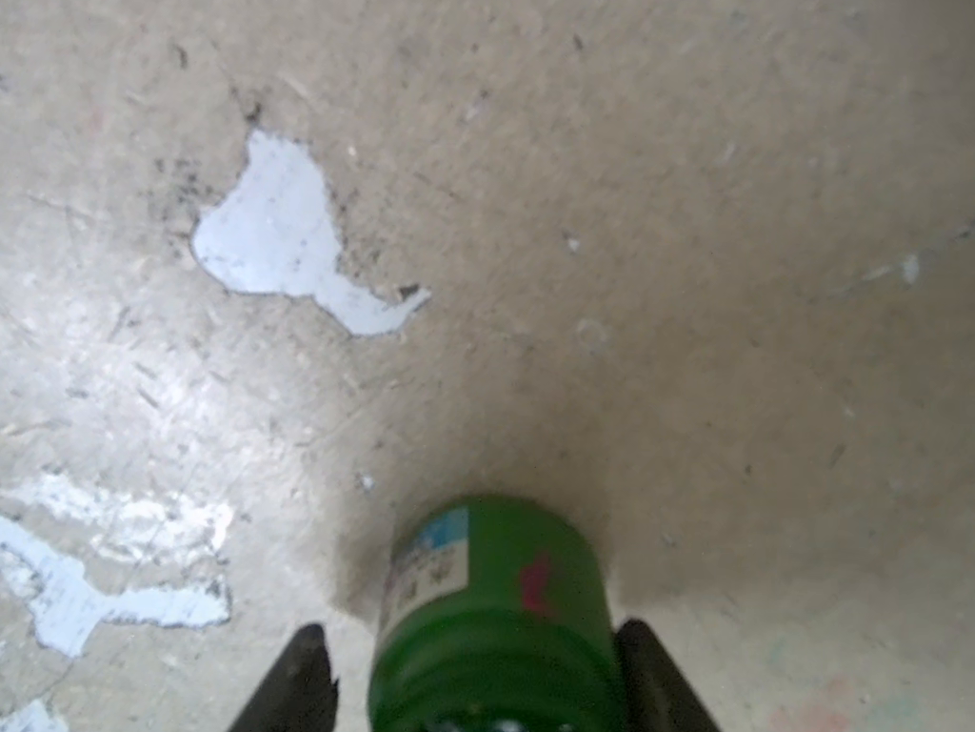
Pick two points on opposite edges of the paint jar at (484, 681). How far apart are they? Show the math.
Real size: about 3.0 cm
Edge pixels: (370, 681), (622, 681)
Apparent size = 622 - 370 = 252 px
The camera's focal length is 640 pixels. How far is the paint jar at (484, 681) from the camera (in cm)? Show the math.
Depth = focal length * real size / apparent size = 640 * 3.0 / 252 = 7.6 cm
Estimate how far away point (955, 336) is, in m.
0.092
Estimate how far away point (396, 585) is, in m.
0.091
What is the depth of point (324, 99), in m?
0.081
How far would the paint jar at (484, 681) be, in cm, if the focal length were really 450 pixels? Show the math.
Depth = focal length * real size / apparent size = 450 * 3.0 / 252 = 5.4 cm
